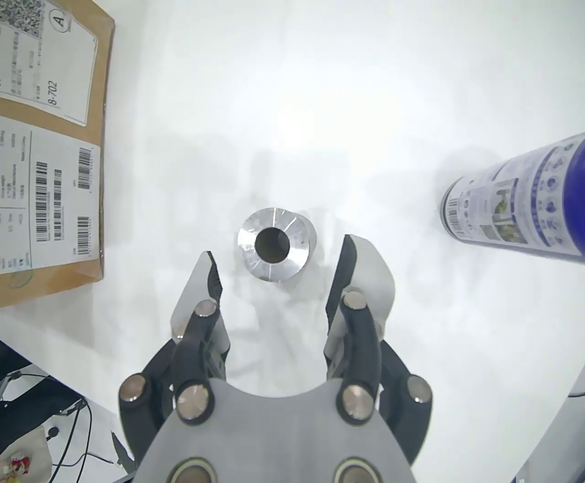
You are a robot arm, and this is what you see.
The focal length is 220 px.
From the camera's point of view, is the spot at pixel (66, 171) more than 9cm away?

yep

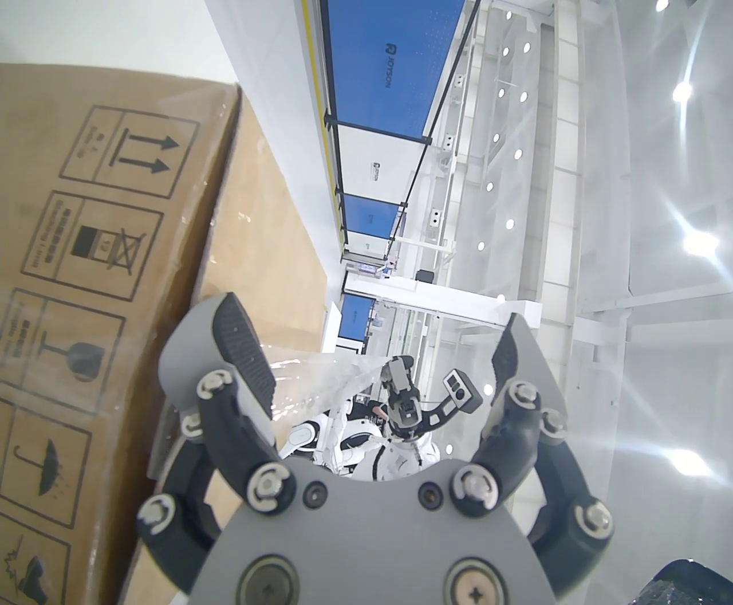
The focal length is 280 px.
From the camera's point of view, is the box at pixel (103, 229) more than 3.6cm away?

yep

